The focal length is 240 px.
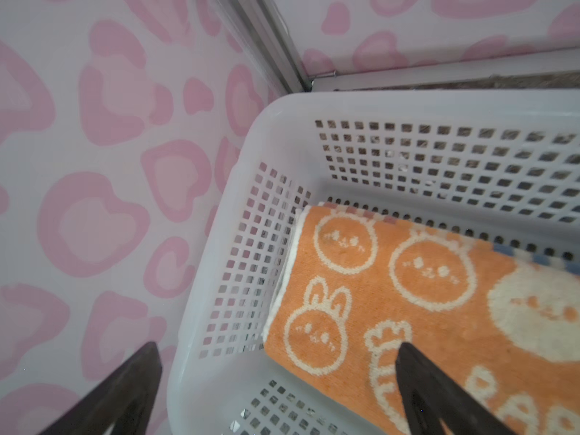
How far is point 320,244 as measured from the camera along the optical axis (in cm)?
20.4

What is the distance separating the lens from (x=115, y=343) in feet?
0.652

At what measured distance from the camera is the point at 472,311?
0.163 meters

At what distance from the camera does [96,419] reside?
60 mm

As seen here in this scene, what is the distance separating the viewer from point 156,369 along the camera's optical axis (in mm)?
89

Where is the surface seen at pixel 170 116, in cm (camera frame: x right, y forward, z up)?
(-10.5, 20.8, 8.3)

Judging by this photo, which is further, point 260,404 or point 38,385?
point 260,404

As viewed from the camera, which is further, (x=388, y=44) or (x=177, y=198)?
(x=388, y=44)

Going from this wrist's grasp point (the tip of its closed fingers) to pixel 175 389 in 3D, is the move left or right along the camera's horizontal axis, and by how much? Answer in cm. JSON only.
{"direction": "left", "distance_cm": 8.3}

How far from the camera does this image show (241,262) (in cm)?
22.0

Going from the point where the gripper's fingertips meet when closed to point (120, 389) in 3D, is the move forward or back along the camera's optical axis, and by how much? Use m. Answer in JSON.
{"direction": "back", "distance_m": 0.025}

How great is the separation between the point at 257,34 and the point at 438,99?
19.7cm

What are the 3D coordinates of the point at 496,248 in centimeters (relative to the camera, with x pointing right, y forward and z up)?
(14.1, 17.6, -2.0)

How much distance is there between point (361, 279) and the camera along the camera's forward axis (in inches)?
7.64

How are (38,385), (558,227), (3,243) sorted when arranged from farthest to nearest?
(558,227), (38,385), (3,243)

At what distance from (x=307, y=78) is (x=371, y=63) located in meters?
0.082

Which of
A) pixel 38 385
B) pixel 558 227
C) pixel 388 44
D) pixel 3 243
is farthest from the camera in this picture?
pixel 388 44

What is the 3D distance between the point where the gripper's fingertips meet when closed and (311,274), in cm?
11.4

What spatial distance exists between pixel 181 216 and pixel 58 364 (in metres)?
0.135

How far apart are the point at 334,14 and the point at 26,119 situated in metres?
0.267

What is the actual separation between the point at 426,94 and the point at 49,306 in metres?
0.273

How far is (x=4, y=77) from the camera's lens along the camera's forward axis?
122mm

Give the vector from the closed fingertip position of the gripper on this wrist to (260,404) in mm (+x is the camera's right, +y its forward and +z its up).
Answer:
(-20, 119, -103)

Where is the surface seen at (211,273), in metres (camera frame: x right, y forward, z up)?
(-0.064, 0.194, -0.042)

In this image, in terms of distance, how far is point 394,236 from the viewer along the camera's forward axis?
0.605 ft

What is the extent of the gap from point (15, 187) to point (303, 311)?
205 millimetres
